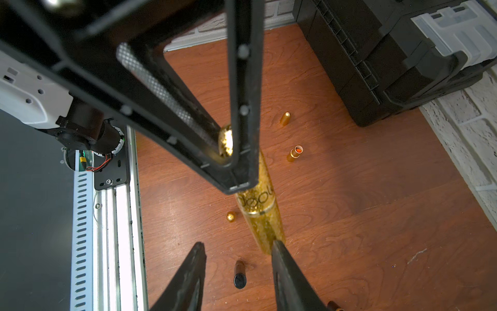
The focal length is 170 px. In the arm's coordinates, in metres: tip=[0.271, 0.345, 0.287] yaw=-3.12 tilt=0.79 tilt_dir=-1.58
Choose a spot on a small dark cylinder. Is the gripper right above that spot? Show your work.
Small dark cylinder: at (240, 279)
Where the gripper would land: (237, 225)
Gap right in the picture ≈ 0.007 m
Gap up in the picture ≈ -0.067 m
Picture right, in the arm's axes = (cos(yaw), sin(yaw)) = (cos(-3.12), sin(-3.12)) = (-1.000, -0.022)
Picture up, in the arm's axes = (-sin(yaw), cos(yaw)) = (0.022, -1.000)
Move = gap right * picture right + gap up * picture up = 0.007 * (-1.000, -0.022) + (-0.067) * (0.022, -1.000) = (-0.008, 0.067) m
New position = tip + move = (0.271, 0.345) + (-0.008, 0.067) = (0.263, 0.412) m
Distance to move = sqrt((-0.008)^2 + 0.067^2) = 0.067 m
Lined up (within 0.02 m)? 0.067 >= 0.02, so no
